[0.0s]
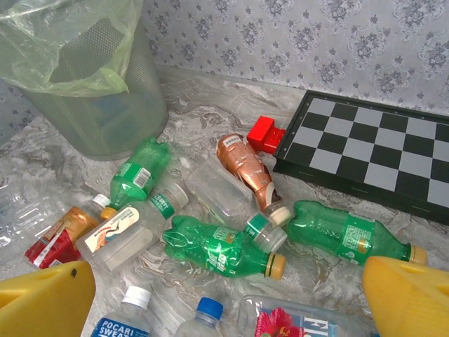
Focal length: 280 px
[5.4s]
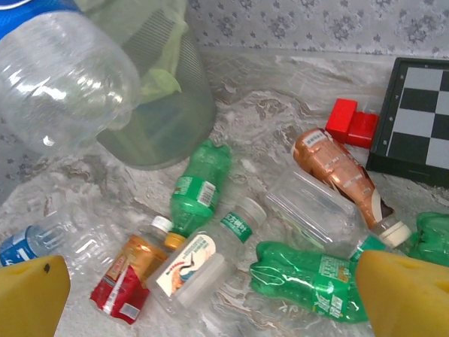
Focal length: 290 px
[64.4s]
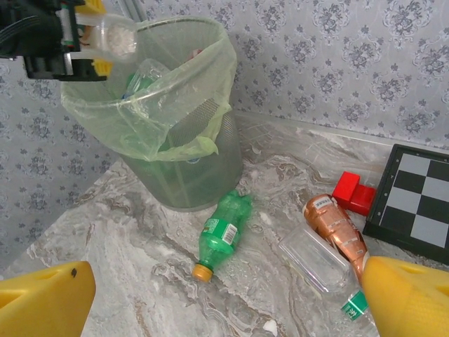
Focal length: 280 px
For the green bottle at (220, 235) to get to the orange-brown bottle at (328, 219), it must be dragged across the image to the right.
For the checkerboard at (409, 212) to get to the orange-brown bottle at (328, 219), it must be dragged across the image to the left.
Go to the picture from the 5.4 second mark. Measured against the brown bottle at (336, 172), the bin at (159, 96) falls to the left in the image.
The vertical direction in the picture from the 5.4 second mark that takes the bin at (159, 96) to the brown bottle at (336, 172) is down.
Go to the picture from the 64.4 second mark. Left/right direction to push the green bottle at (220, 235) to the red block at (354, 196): right.
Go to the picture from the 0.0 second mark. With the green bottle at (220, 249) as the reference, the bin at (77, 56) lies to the left in the picture.
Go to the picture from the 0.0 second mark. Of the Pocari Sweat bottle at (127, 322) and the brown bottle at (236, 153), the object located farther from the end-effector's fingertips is the brown bottle.
